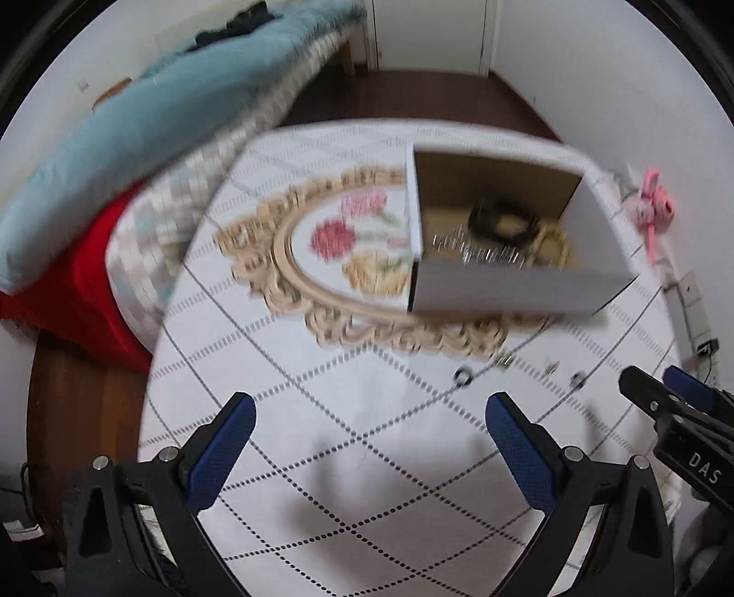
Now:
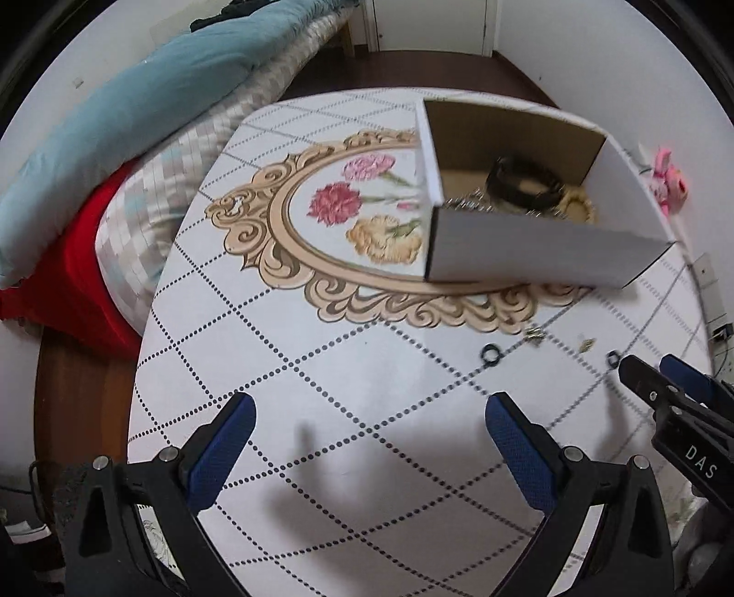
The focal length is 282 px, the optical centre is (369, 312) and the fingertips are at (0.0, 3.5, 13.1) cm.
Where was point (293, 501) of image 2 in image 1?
[293, 499]
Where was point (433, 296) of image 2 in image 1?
[415, 325]
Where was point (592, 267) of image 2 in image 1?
[559, 299]
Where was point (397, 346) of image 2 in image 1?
[384, 368]
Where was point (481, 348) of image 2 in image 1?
[455, 371]
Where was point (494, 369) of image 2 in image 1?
[466, 389]
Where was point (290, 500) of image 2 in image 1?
[291, 498]
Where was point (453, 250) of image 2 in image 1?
[432, 289]
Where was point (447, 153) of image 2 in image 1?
[434, 193]
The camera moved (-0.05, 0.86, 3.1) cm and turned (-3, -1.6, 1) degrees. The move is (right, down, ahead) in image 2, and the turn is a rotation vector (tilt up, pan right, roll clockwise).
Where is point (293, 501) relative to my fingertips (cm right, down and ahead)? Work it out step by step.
Same point in image 1: (293, 499)
Lens distortion: too large to triangulate
Depth by eye ~ 13.6 cm
Right of the camera ~ -4.5 cm
Down from the camera ~ 11.3 cm
From the fingertips = (right, down, depth) - fingertips = (-4.5, 11.3, 13.6) - (0.0, 3.5, 13.1) = (-4.5, 7.8, 0.5) cm
Between the fingers? no
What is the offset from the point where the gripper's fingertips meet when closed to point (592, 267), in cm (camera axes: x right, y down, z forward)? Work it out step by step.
Same point in image 1: (559, 299)
Lens distortion: too large to triangulate
Depth by eye ~ 14.1 cm
Right of the camera ~ 14.6 cm
Down from the camera ~ -3.0 cm
From the fingertips = (right, down, depth) - fingertips = (14.6, -3.0, 14.1) - (0.0, 3.5, 13.1) = (14.6, -6.5, 1.0) cm
Between the fingers? no
